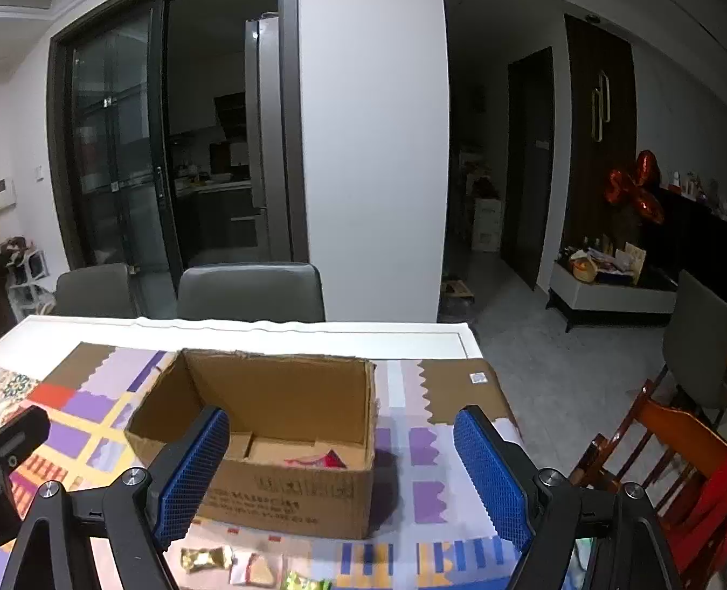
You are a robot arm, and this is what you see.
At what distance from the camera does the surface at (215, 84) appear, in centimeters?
276.8 centimeters
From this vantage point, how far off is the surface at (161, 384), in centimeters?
30.4 centimeters
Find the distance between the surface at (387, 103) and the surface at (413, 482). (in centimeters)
126.9 centimeters
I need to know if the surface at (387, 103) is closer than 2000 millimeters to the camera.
Yes
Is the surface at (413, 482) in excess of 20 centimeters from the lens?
Yes
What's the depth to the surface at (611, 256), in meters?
1.884 meters
